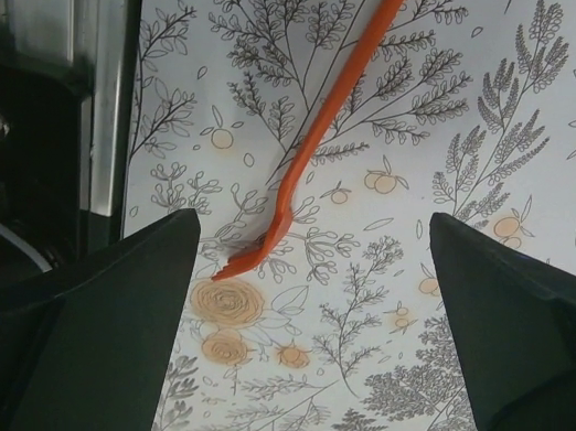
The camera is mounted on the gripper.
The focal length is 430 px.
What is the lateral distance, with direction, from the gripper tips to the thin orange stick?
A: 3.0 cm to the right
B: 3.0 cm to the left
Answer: B: 3.0 cm to the left
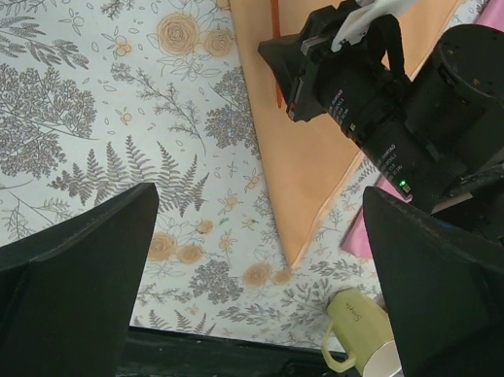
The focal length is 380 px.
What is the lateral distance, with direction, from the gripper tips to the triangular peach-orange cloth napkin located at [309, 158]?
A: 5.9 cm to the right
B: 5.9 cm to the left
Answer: A: 5.9 cm to the right
